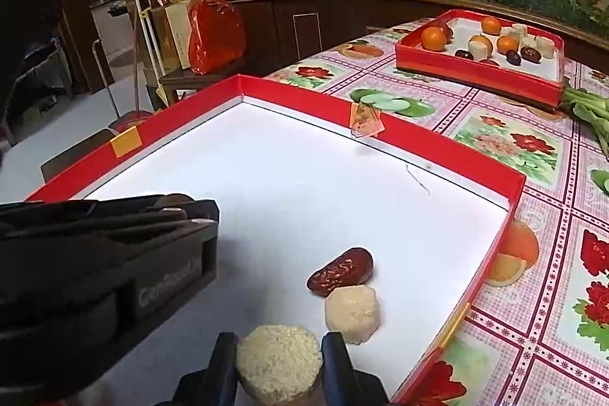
closest to lens, the red date at pixel (348, 269) or the tray at pixel (540, 82):
The red date
the pale grainy white chunk at pixel (352, 312) - width:
2.3 centimetres
the pale grainy white chunk at pixel (352, 312) z distance from camera:
14.9 centimetres
distance between the pale grainy white chunk at pixel (352, 312) and the tray at pixel (540, 82):
33.2 centimetres
